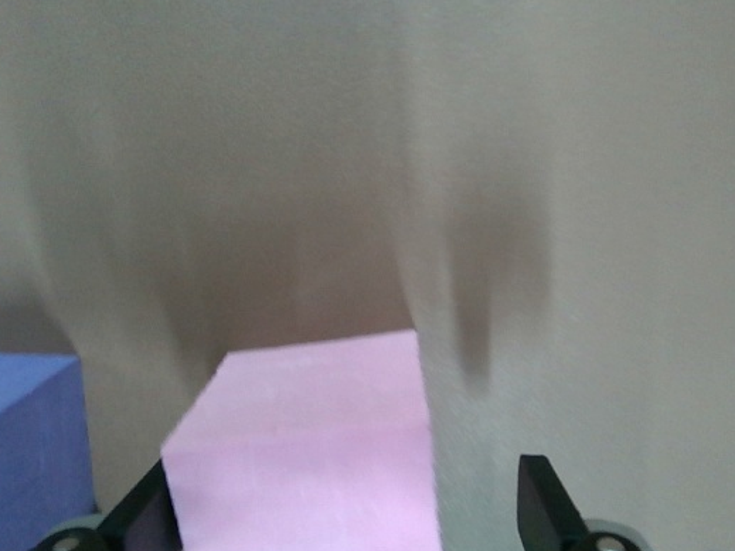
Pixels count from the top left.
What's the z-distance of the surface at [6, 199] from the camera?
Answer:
That's 0.173 meters.
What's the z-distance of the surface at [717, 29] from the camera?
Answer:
That's 0.156 meters.
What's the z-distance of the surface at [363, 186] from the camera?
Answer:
That's 0.169 meters.
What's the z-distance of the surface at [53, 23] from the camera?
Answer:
That's 0.161 meters.
